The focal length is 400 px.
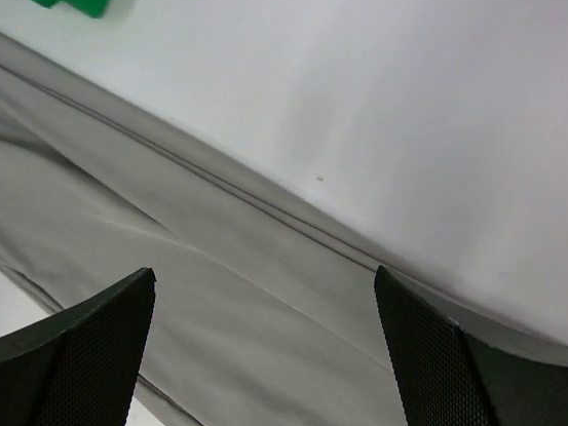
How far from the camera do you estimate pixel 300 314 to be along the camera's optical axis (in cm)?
27.7

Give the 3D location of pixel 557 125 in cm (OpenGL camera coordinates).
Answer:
(15.8, 5.0, -23.8)

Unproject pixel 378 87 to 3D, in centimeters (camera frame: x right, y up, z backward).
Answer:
(6.3, 8.3, -27.1)

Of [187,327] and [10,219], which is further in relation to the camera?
[10,219]

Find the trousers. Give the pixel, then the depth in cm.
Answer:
(199, 274), 30.4 cm

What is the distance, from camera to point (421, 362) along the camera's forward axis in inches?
4.28

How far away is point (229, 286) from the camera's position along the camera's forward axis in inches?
11.63

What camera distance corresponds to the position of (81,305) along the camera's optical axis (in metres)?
0.107

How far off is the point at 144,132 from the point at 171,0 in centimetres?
11.1

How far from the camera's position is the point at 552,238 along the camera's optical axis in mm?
236

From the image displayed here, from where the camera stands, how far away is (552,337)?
23.3 centimetres

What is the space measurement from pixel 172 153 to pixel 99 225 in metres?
0.093

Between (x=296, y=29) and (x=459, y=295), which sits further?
(x=296, y=29)

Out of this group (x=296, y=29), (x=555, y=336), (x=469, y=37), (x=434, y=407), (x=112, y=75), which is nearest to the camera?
(x=434, y=407)

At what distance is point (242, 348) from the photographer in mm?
289

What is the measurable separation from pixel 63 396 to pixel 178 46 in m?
0.299

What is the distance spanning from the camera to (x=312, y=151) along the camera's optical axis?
0.928ft

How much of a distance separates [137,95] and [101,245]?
0.130m
